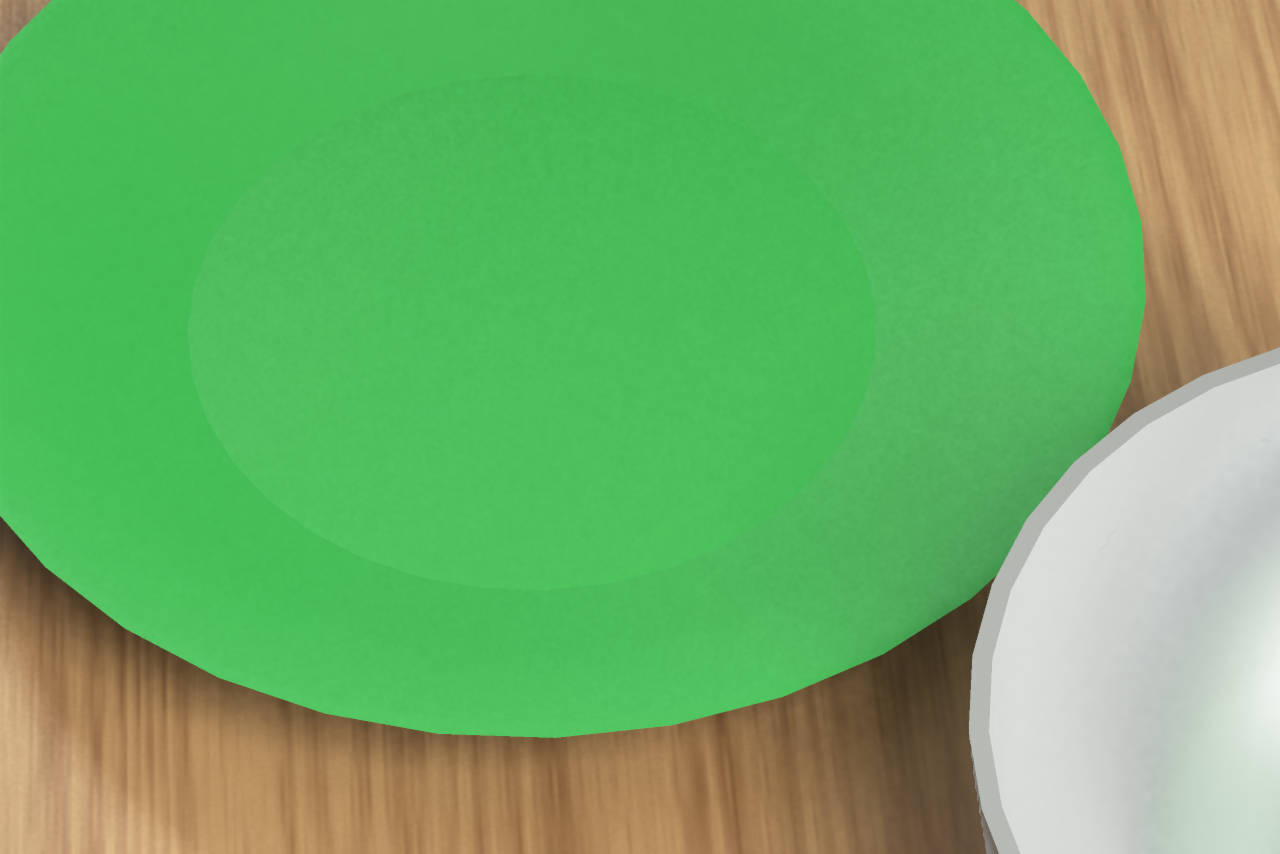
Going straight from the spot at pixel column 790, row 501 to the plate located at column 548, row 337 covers 0.06 m.
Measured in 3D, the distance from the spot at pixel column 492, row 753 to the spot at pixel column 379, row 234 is 0.11 m.
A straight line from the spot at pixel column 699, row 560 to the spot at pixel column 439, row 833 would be 0.07 m long.
